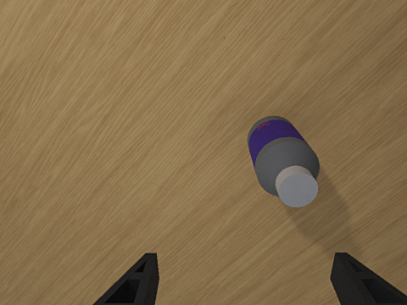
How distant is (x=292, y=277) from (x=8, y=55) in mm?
431

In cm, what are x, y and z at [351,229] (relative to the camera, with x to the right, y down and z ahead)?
(18.7, 9.7, 37.6)

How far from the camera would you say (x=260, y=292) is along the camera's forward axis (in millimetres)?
422

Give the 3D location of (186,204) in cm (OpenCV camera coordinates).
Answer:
(-2.1, 6.3, 36.8)

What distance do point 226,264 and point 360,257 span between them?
0.581 feet

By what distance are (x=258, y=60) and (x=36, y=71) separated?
0.748 ft

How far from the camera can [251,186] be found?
1.168ft

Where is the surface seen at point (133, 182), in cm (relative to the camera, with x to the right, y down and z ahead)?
(-8.3, 3.6, 35.9)

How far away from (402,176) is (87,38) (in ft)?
1.236

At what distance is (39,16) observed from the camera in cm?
29.1

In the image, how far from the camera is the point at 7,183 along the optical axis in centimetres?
36.5

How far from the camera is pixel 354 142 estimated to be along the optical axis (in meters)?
0.330

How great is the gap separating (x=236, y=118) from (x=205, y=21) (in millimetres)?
103

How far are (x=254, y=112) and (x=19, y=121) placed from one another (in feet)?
0.849

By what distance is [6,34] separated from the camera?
0.298 m

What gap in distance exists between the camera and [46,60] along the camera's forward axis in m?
0.307

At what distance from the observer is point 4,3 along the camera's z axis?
0.943ft

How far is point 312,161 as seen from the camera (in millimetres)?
246
